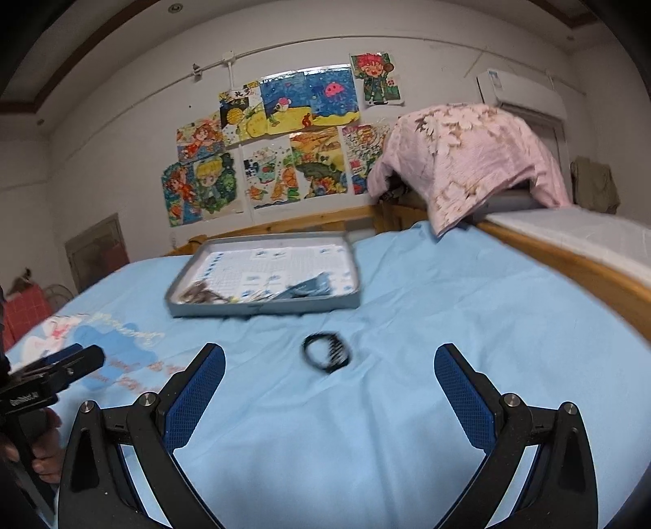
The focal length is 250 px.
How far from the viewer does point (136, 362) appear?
0.901 feet

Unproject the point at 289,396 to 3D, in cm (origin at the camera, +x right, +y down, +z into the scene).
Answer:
(-3.6, 11.4, 21.4)

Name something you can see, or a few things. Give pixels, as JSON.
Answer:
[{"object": "wooden bed rail", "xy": [570, 265]}]

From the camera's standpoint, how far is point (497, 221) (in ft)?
1.46

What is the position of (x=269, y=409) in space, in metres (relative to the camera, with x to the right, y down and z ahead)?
(-0.048, 0.113, 0.184)

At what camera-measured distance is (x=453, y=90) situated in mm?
1044

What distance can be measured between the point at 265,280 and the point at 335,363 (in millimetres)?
265

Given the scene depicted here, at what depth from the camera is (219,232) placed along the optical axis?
1.32 meters

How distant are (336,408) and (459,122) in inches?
26.44

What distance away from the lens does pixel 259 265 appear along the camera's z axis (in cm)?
52.2

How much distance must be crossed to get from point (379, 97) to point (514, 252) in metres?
1.20

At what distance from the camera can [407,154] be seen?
0.62 m

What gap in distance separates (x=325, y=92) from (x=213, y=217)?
0.93 metres

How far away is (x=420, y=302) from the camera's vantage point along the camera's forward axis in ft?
0.96

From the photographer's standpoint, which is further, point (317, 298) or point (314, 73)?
point (314, 73)

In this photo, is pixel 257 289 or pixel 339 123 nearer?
pixel 257 289

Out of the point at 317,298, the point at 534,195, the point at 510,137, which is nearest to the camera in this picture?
the point at 317,298

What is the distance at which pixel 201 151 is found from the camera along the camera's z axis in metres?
1.16
